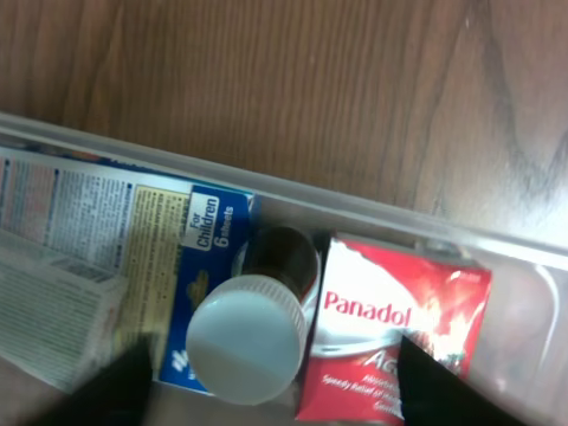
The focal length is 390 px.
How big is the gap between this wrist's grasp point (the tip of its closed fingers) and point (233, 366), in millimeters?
15

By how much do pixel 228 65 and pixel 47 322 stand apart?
6.11 inches

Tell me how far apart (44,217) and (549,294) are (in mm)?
260

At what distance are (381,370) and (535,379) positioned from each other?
0.093 meters

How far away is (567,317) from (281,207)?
157 mm

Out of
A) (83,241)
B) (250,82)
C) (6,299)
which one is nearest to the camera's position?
(6,299)

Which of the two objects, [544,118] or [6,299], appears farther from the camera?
[544,118]

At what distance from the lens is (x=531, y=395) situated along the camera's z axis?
205mm

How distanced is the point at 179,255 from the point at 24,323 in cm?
7.5

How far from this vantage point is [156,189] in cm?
18.2

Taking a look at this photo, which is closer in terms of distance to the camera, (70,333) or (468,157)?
(70,333)

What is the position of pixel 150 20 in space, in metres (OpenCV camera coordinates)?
(-0.074, -0.107, 0.208)

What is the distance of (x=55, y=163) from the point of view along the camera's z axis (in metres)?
0.184

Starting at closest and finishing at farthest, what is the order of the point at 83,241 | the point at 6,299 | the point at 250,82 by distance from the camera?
1. the point at 6,299
2. the point at 83,241
3. the point at 250,82

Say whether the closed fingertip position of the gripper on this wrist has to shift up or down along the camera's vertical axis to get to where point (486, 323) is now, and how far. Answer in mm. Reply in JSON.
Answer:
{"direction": "down", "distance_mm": 24}

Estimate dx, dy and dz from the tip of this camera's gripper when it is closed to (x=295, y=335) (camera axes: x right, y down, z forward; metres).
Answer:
(0.009, -0.001, 0.007)

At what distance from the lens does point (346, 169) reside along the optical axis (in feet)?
0.675

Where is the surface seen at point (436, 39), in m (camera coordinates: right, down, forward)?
(0.077, -0.088, 0.197)

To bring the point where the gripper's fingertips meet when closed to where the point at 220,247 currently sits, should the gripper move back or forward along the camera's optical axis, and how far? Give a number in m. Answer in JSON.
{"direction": "forward", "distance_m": 0.087}

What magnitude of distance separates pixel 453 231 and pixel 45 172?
20.9cm

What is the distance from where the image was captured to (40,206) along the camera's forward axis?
0.613 feet

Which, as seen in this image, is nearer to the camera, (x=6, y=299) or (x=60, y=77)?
(x=6, y=299)

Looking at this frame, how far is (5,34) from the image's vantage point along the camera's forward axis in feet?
0.707

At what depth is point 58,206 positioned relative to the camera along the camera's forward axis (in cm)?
18.6

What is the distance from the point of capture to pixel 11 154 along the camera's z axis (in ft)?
0.609

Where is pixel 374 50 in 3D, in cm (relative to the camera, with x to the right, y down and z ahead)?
(4.6, -8.4, 20.0)

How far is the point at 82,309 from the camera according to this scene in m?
0.166
